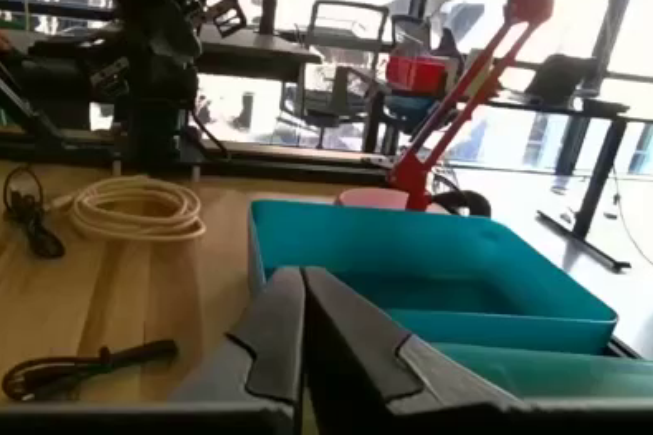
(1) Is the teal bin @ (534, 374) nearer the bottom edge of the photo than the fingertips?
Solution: yes
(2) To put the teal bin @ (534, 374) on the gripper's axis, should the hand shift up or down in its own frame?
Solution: down
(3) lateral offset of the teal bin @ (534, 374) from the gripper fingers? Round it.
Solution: right: 6 in
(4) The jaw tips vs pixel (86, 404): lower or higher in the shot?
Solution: higher
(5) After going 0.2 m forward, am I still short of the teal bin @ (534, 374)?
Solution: no
